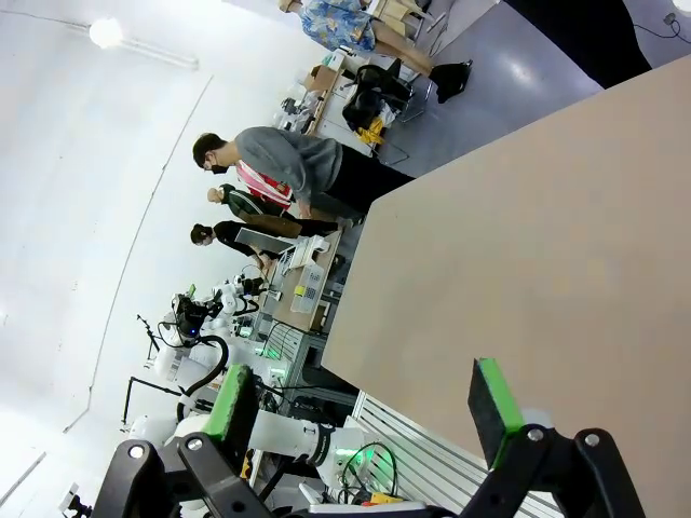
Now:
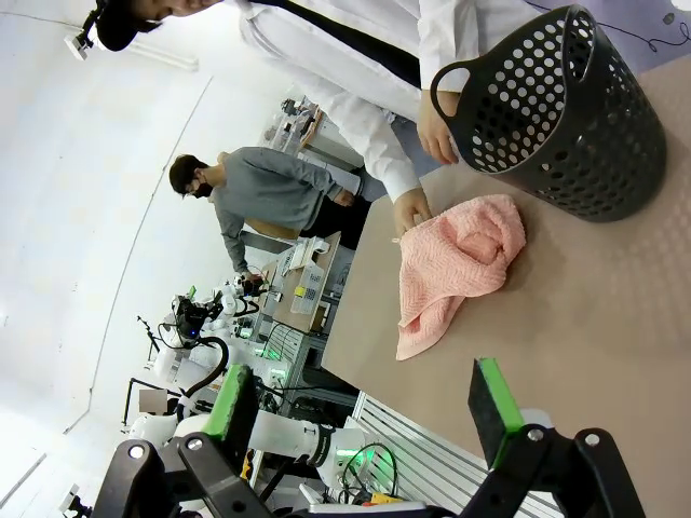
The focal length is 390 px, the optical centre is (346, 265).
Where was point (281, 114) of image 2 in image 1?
[281, 114]
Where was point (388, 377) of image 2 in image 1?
[387, 376]
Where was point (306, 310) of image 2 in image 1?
[305, 309]
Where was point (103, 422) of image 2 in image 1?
[102, 421]
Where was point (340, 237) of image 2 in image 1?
[340, 237]
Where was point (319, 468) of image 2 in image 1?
[318, 468]
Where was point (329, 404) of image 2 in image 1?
[329, 403]
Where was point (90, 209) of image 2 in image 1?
[90, 208]
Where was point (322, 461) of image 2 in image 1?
[321, 460]
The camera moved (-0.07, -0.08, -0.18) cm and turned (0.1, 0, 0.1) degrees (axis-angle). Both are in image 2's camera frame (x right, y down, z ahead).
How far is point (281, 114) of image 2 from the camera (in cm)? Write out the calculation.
Match in image 1: (281, 114)
Lens distortion: too large to triangulate
Depth by eye ≈ 460.4 cm
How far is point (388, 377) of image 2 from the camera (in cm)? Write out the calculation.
Match in image 1: (387, 376)
Lens distortion: small
Without the rotation = (387, 376) rotated by (-0.1, 0, -0.1) degrees = (387, 377)
Shift in x = 387 − 388 = -1 px, too small to triangulate
Depth by eye ≈ 84.4 cm
